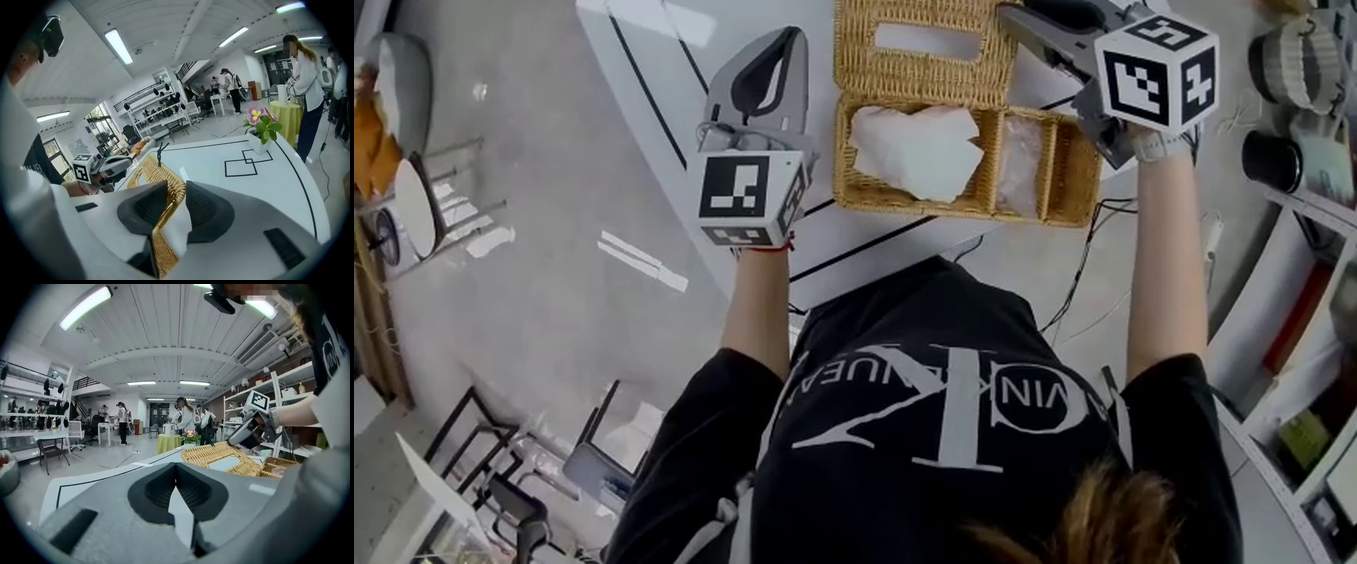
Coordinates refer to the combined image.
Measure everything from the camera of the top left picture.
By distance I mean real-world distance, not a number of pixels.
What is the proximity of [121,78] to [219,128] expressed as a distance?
404.6cm

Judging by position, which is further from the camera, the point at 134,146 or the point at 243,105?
the point at 243,105

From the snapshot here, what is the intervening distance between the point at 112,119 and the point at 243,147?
9694 mm

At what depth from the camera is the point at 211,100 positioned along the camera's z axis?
3015mm

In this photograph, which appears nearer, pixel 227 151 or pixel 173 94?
pixel 227 151

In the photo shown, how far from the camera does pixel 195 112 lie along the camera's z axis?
306.7 centimetres

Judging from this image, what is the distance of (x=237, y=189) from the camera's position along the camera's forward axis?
17.5 centimetres

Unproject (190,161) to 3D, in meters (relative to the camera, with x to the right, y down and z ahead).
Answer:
(0.061, 0.091, 0.353)

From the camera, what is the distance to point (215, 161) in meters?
0.291

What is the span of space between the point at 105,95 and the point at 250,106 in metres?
6.387

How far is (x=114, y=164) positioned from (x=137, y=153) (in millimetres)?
2410

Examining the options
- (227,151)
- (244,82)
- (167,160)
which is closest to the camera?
(227,151)

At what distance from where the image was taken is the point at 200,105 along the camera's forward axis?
3.633 meters

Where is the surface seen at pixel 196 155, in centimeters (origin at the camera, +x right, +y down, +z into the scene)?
(9.2, 6.5, 37.2)

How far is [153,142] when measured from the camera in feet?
8.890

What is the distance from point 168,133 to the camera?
3572 mm

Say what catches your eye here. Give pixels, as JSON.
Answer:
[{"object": "wicker lid", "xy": [166, 173]}]

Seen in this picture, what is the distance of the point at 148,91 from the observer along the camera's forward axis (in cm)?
262.8
